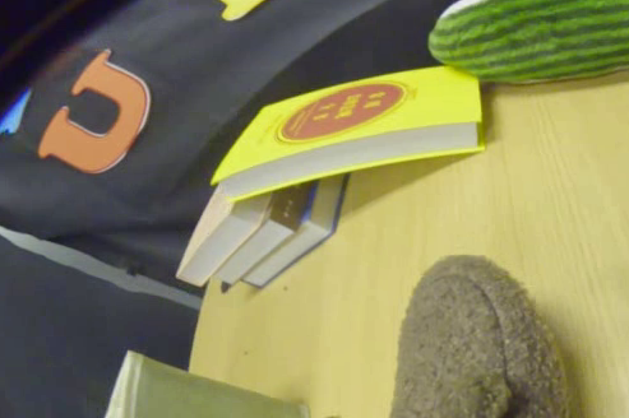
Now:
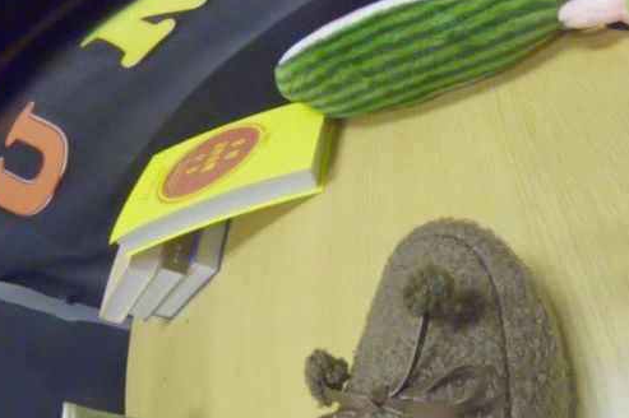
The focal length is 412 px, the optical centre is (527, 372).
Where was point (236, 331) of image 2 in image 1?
[366, 294]
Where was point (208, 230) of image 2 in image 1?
[329, 184]
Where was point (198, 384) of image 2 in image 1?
[298, 355]
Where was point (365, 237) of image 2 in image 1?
[565, 194]
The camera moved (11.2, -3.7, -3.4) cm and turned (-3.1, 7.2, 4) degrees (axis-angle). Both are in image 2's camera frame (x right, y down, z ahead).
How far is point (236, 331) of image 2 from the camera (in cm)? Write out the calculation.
Same point in image 1: (366, 294)
Lens distortion: too large to triangulate
Depth by eye ≈ 34.1 cm
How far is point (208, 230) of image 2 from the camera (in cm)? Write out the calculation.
Same point in image 1: (329, 184)
Lens distortion: too large to triangulate
Depth by eye ≈ 38.5 cm
